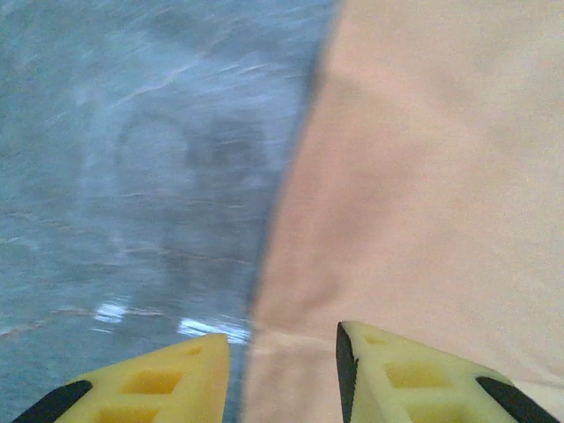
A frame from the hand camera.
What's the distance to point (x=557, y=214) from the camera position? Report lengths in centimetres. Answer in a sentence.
Along the camera's viewing axis, point (x=557, y=214) is 16.1 centimetres out.
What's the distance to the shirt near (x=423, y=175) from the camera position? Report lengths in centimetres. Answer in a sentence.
Along the camera's viewing axis, the shirt near (x=423, y=175) is 14.8 centimetres out.
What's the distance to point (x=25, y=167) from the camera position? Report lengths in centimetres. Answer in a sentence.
Along the camera's viewing axis, point (x=25, y=167) is 12.6 centimetres out.
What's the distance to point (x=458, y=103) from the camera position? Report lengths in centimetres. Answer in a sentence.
Along the camera's viewing axis, point (x=458, y=103) is 14.5 centimetres out.
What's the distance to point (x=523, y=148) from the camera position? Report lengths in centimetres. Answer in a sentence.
Along the camera's viewing axis, point (x=523, y=148) is 15.3 centimetres out.
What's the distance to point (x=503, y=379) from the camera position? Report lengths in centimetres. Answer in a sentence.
Along the camera's viewing axis, point (x=503, y=379) is 6.1 centimetres out.
